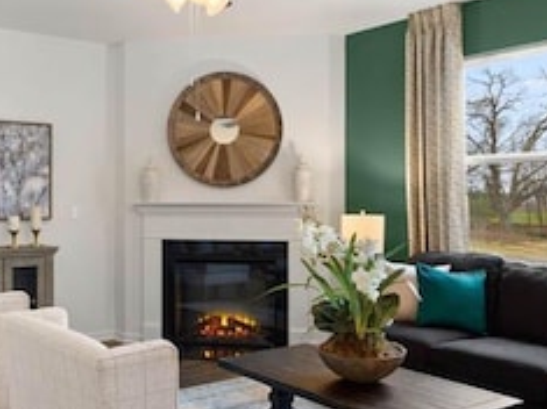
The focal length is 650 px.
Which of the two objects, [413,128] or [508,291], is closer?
[508,291]

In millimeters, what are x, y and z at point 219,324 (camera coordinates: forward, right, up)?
(5632, -494, -1018)

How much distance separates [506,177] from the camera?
5.09 metres

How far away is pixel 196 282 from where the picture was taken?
18.6 feet

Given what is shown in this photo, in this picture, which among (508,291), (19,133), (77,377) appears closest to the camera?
(77,377)

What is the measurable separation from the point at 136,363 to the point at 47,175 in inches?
165

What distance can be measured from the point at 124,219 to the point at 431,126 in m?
2.66

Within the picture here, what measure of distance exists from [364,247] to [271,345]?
61.4 inches

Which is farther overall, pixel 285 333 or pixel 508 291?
pixel 285 333

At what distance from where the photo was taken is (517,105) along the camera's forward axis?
5023mm

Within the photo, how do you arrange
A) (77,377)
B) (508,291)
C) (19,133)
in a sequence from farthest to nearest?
(19,133)
(508,291)
(77,377)

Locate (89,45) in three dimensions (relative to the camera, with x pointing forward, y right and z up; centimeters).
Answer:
(565, -167, 144)

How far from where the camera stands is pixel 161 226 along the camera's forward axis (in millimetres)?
5531

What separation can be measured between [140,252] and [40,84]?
5.53 feet

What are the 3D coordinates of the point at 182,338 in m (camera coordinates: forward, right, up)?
(5.58, -0.81, -1.14)

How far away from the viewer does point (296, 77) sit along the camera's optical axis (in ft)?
18.8

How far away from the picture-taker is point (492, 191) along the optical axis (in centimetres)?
516

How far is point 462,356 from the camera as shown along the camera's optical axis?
12.7 ft

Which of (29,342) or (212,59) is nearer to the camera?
(29,342)

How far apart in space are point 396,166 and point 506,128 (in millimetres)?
849

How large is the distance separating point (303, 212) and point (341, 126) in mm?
893

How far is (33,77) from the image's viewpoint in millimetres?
5291

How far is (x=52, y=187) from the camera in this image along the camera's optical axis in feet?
17.8
